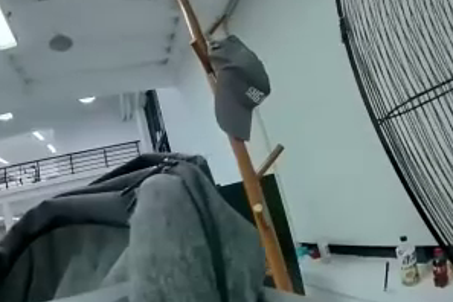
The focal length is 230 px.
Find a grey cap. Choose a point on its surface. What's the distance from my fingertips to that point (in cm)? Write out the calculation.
Where the fingertips would meet: at (181, 278), depth ~ 10.7 cm
Grey cap: at (238, 84), depth ~ 48.2 cm
Forward = object depth - fingertip depth = 48.2 - 10.7 = 37.5 cm
Right of the fingertips ~ 10.1 cm
Down from the fingertips ~ -24.0 cm
Straight-line distance = sqrt(forward**2 + right**2 + down**2) = sqrt(37.5**2 + 10.1**2 + (-24.0)**2) = 45.7 cm
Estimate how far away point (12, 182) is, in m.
5.11
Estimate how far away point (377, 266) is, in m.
1.00
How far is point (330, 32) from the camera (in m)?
1.05
